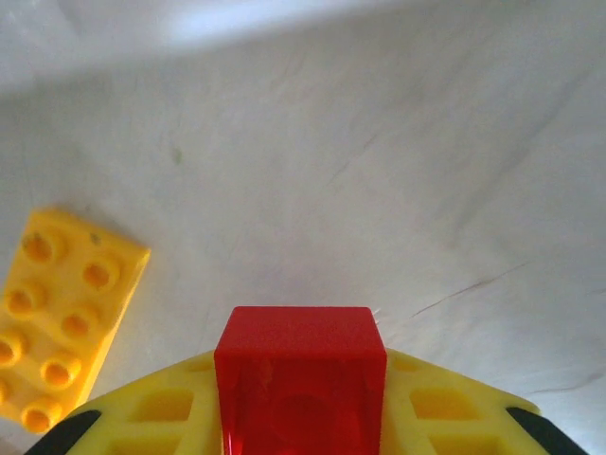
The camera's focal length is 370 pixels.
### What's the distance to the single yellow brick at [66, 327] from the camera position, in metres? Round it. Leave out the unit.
0.10

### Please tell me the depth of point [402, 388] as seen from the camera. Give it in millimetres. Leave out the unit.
70

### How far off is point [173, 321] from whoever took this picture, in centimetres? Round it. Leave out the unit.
12

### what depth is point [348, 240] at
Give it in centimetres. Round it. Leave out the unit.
11

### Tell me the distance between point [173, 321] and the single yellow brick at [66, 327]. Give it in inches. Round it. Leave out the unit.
1

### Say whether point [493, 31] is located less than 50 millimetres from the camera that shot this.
No

